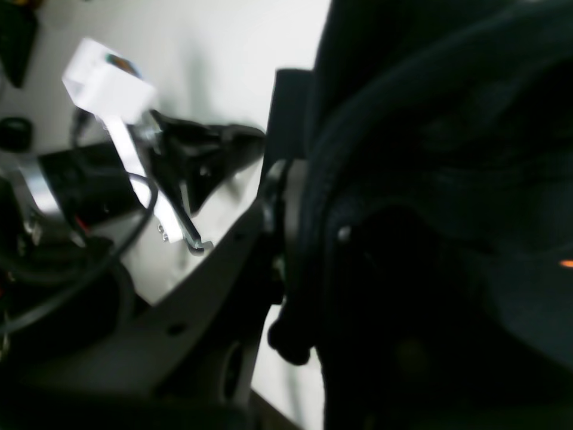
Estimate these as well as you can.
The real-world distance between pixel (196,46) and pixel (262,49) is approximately 108 mm.
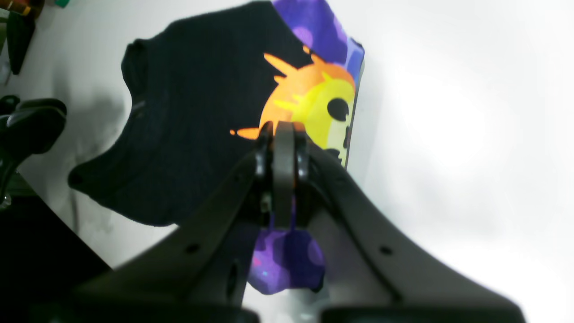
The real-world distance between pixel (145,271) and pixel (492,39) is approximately 226 mm.
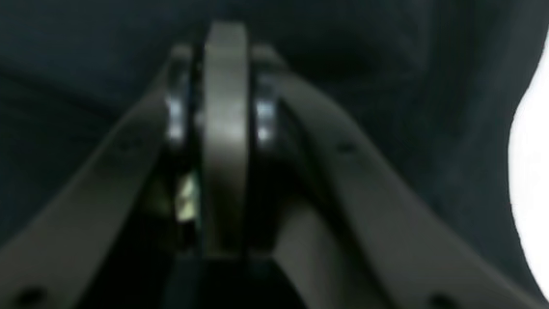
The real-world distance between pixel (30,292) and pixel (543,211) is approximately 188 mm.
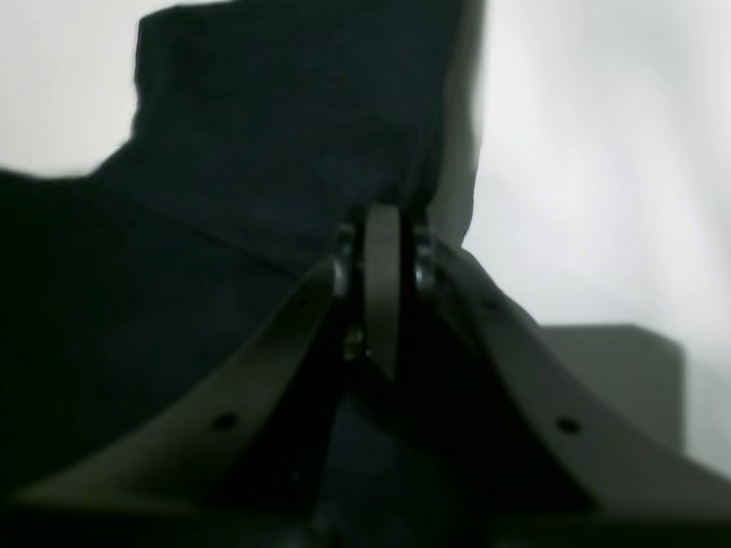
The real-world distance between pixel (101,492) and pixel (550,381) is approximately 60 mm.
